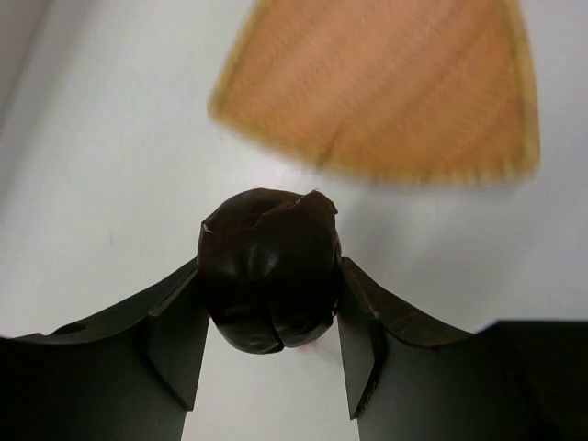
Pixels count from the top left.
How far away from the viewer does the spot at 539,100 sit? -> Looks like 10.2 in.
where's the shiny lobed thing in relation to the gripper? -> it's between the two gripper fingers.
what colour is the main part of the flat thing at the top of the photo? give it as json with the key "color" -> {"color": "orange"}
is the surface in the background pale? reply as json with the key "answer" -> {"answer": "yes"}
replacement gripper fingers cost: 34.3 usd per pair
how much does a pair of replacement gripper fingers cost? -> 34.3 usd
